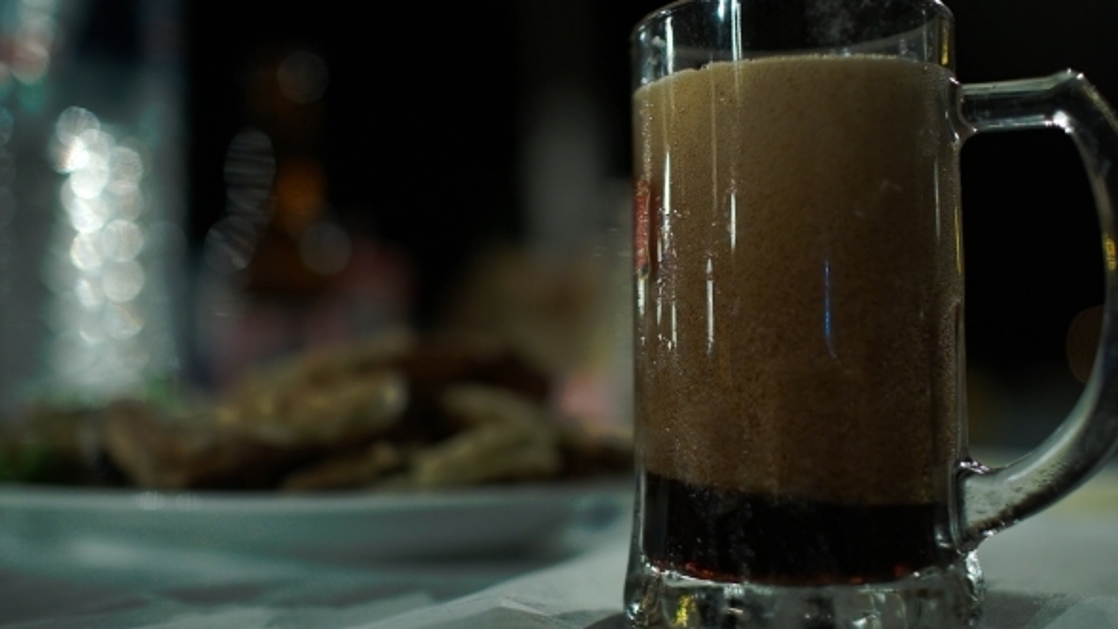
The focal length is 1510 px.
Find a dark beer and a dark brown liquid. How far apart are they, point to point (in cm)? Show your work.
Dark beer: pixel (798, 321), depth: about 35.7 cm
Dark brown liquid: pixel (787, 535), depth: about 35.2 cm
Gap across the image: about 5.0 cm
Depth gap = 35.7 - 35.2 = 0.5 cm
Distance = sqrt(gap across the image^2 + depth gap^2) = sqrt(5.0^2 + 0.5^2) = 5.0 cm
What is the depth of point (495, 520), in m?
0.506
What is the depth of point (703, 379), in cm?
36.8
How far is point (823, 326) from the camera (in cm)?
35.6
